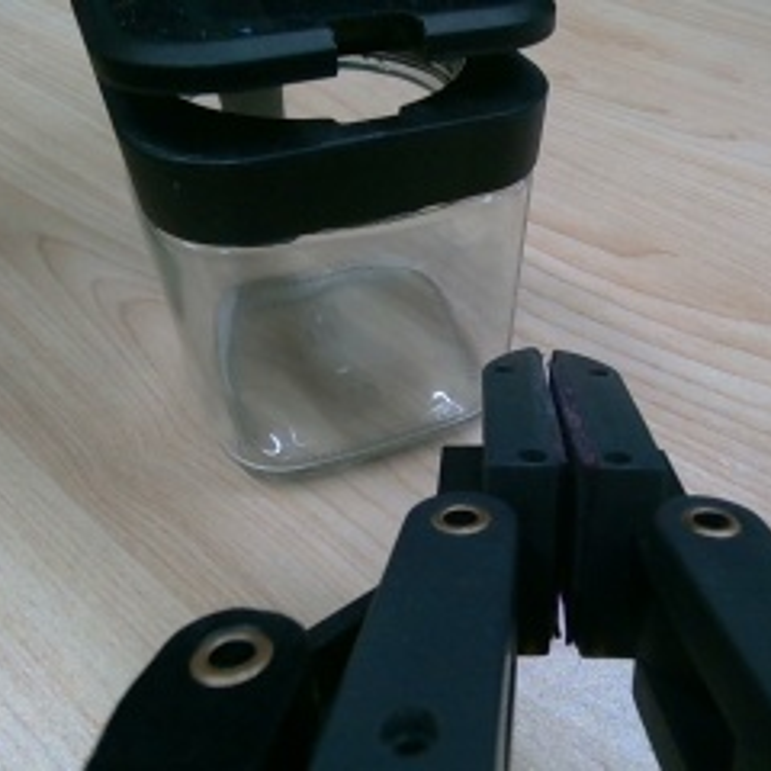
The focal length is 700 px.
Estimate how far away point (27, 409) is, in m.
0.169
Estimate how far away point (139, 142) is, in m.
0.104
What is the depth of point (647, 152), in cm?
27.8
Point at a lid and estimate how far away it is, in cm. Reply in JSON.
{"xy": [175, 46], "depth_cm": 9.6}
